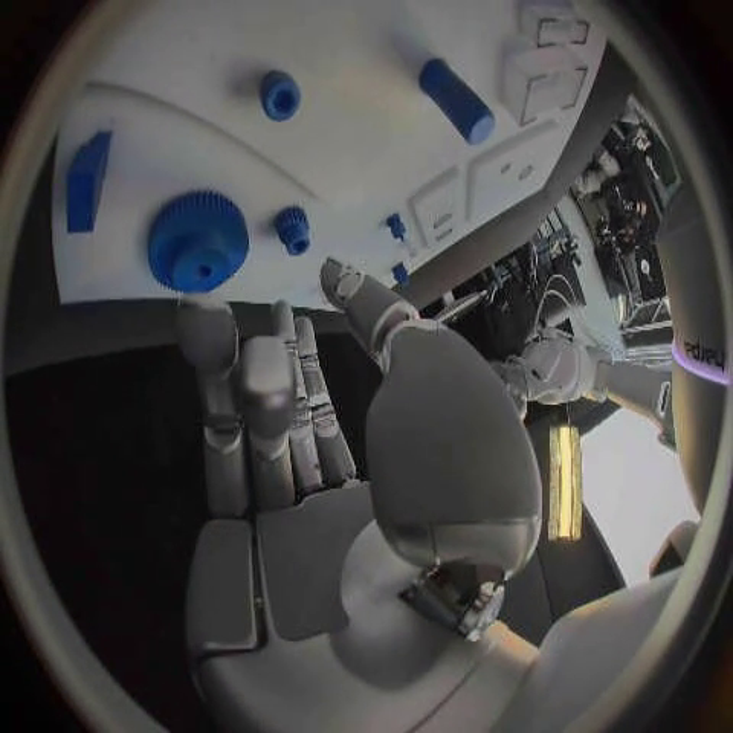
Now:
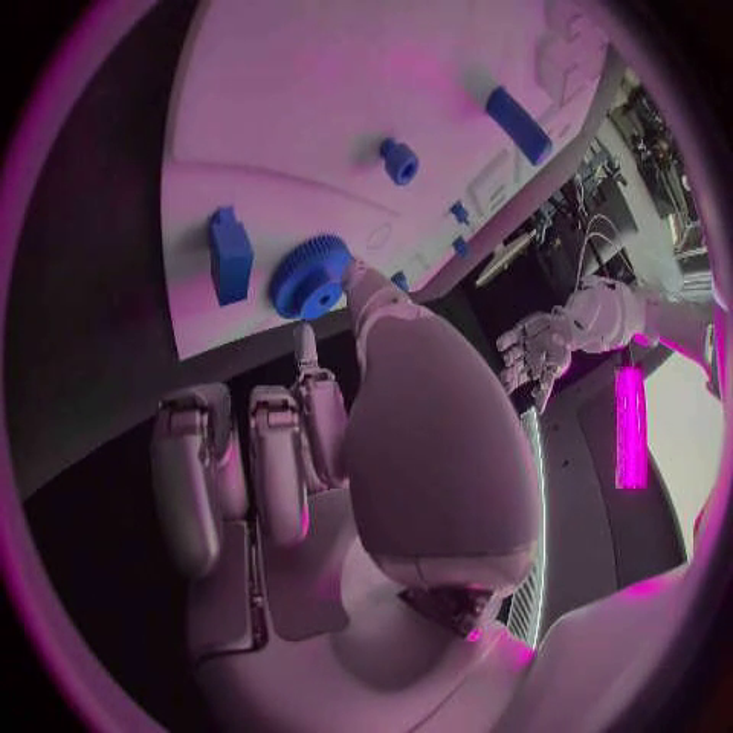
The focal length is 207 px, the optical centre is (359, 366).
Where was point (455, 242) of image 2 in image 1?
[395, 267]
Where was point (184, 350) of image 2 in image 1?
[64, 291]
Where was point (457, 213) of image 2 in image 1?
[393, 226]
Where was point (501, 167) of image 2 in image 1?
[449, 187]
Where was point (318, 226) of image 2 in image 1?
[206, 179]
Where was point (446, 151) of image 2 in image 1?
[377, 136]
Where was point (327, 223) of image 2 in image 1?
[215, 177]
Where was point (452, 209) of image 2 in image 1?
[388, 221]
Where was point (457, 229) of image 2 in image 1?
[396, 251]
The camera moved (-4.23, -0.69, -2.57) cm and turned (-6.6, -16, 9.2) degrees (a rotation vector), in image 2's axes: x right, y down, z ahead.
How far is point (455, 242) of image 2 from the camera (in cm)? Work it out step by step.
Match in image 1: (395, 267)
Lens distortion: too large to triangulate
Depth: about 26.7 cm
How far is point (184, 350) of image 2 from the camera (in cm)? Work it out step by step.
Match in image 1: (64, 291)
Lens distortion: too large to triangulate
Depth: about 10.6 cm
